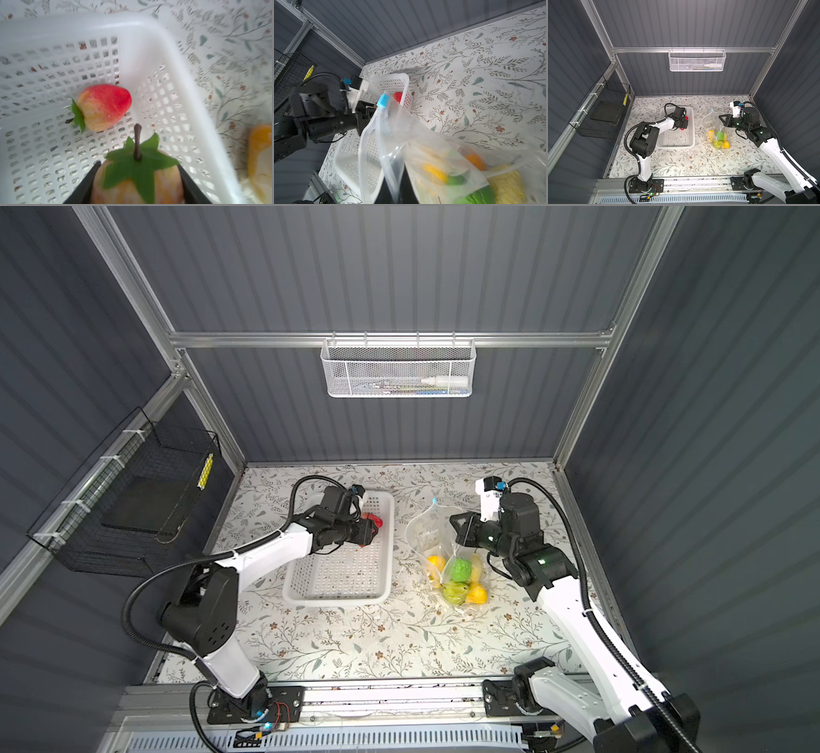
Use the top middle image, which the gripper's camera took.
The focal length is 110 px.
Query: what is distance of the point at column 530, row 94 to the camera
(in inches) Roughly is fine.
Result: 11
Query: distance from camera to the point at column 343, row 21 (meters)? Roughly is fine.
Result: 0.57
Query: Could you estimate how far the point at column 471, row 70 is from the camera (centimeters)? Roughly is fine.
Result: 38
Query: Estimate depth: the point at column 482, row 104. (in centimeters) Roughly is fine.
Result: 33
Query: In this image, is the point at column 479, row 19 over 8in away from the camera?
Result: yes
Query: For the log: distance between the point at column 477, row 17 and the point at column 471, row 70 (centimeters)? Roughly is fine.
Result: 21
